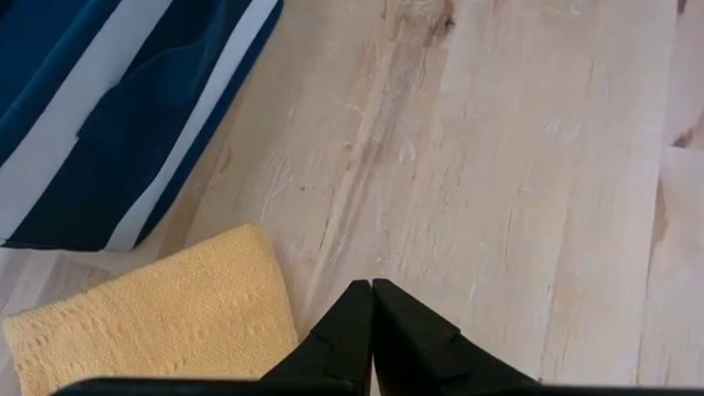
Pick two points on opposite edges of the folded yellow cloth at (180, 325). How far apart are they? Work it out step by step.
True size ≈ 14.2 cm
Endpoints: (19, 381), (285, 289)
Size in the image = √((285 − 19)² + (381 − 289)²) = 281 px
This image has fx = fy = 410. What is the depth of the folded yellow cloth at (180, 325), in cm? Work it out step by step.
Depth = focal length × true size ÷ size in the image = 410 × 14.2 ÷ 281 = 20.7 cm
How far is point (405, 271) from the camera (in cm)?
23.9
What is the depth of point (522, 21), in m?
0.278
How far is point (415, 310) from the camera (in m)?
0.085
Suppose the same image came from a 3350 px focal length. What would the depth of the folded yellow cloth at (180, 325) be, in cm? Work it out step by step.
Depth = focal length × true size ÷ size in the image = 3350 × 14.2 ÷ 281 = 169.3 cm
